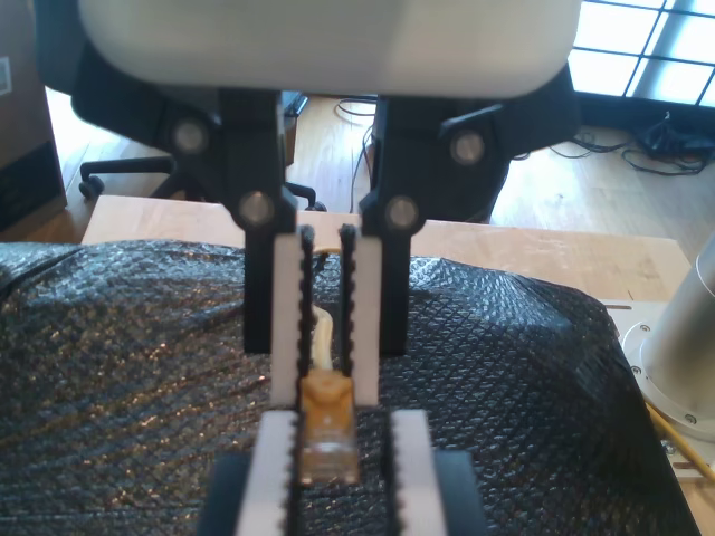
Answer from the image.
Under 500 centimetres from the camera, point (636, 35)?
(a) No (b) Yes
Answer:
b
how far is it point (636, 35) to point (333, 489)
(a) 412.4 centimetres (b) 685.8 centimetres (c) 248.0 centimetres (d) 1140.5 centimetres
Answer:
c
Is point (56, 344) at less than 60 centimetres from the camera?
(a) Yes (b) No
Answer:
a
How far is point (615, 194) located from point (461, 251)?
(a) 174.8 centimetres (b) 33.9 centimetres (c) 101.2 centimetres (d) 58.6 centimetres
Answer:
a
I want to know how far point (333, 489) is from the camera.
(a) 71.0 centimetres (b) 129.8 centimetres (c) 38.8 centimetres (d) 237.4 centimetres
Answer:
c
